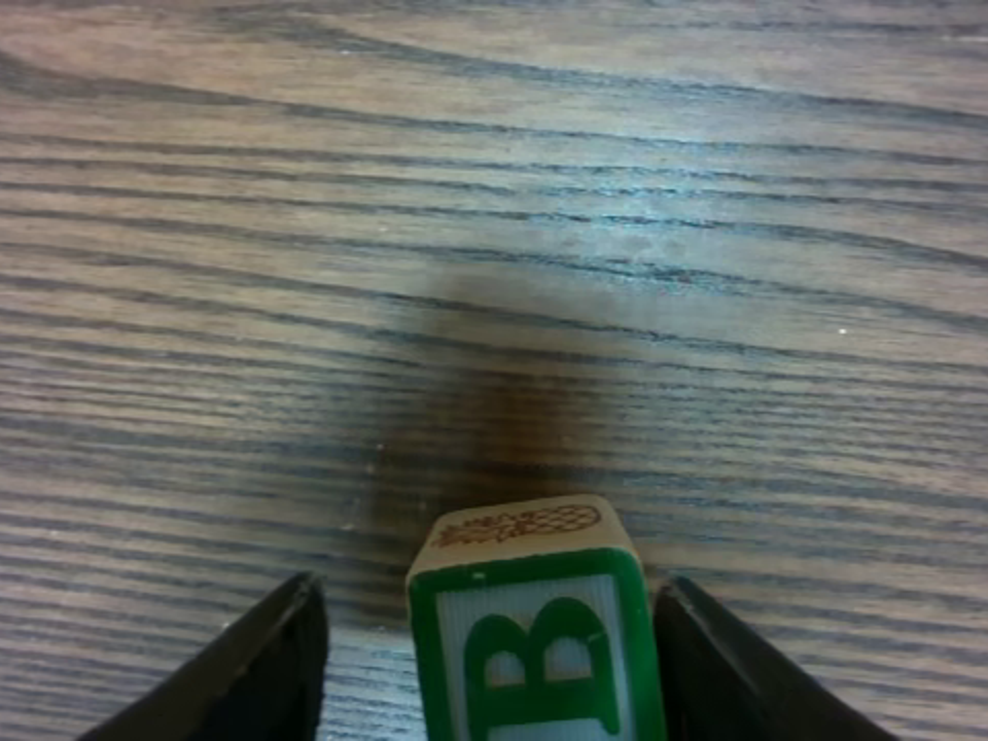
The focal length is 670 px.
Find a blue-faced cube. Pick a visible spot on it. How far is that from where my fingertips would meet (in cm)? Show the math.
Where the fingertips would meet: pixel (484, 613), depth ≈ 9.5 cm
Blue-faced cube: pixel (536, 647), depth ≈ 7.9 cm
Ahead = object depth - fingertip depth = 7.9 - 9.5 = -1.6 cm
Right of the fingertips ≈ 0.6 cm
Down from the fingertips ≈ -0.2 cm
Straight-line distance = √(ahead² + right² + down²) = √((-1.6)² + 0.6² + (-0.2)²) = 1.7 cm
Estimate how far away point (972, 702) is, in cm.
10.8
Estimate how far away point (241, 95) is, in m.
0.11
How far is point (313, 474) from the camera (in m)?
0.11
